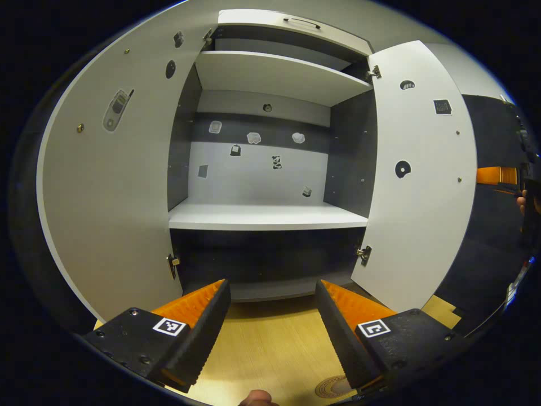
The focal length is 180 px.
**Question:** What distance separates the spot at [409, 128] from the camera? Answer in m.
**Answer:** 0.255 m, roughly.

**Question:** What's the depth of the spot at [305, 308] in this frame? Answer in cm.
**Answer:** Roughly 40.6 cm.

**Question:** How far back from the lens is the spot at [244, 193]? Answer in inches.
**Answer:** It's roughly 23.1 in from the lens.

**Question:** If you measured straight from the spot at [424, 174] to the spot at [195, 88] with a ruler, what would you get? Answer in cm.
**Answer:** Roughly 61.5 cm in a straight line.

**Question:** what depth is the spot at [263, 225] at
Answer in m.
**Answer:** The camera is 0.319 m from the spot at [263, 225].

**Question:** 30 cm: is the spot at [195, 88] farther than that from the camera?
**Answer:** yes

